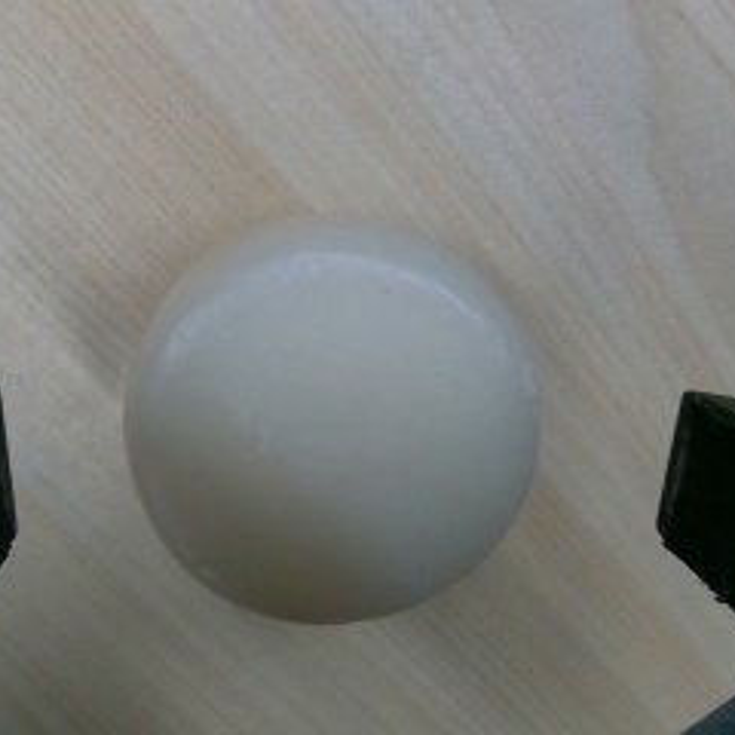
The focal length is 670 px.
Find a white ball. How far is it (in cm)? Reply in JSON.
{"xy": [332, 414], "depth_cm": 9.8}
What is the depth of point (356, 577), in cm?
10.3
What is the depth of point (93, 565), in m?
0.14
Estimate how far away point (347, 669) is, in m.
0.15
